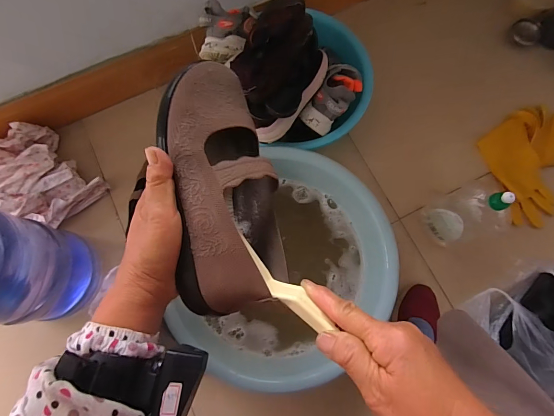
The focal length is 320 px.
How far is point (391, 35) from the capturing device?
102.3 centimetres

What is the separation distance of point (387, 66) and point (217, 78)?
3.066 feet

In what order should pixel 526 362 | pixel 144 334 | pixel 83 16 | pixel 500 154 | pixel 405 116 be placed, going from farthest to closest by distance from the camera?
pixel 405 116 > pixel 500 154 > pixel 83 16 > pixel 526 362 > pixel 144 334

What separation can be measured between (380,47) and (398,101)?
0.616 feet

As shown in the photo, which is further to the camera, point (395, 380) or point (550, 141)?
point (550, 141)

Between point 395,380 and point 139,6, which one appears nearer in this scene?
point 395,380

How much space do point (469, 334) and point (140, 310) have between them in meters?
0.455

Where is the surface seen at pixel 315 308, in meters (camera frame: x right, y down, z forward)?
(0.032, 0.082, 0.264)

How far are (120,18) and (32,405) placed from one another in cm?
79.3

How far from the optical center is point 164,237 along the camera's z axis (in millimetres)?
264

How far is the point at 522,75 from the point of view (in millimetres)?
1039

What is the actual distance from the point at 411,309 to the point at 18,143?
0.970 m

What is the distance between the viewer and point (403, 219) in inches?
31.16

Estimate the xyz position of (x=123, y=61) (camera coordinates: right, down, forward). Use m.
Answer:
(-0.387, -0.370, 0.817)

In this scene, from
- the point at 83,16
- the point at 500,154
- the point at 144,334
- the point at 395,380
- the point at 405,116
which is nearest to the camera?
the point at 395,380

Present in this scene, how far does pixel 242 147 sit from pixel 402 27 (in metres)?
0.939

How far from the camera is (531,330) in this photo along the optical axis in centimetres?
60.3

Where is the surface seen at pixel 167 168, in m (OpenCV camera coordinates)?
(-0.091, -0.032, 0.268)

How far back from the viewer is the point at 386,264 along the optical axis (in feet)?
1.980

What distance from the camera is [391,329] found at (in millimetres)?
235

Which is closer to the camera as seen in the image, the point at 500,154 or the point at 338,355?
the point at 338,355

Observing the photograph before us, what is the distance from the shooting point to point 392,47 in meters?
1.040

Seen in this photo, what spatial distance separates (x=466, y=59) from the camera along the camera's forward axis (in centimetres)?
103.9
